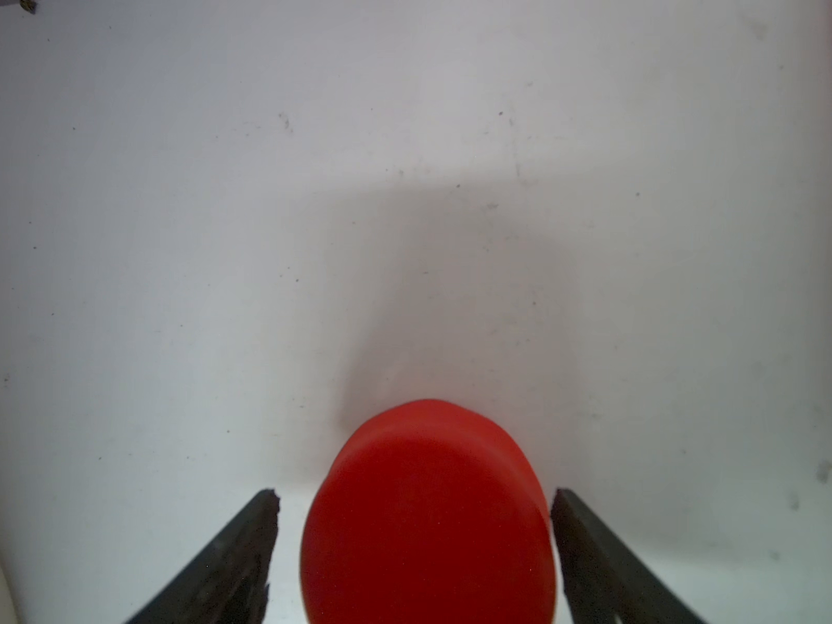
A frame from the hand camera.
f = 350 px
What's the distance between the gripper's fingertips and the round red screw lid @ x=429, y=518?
about 0.9 centimeters

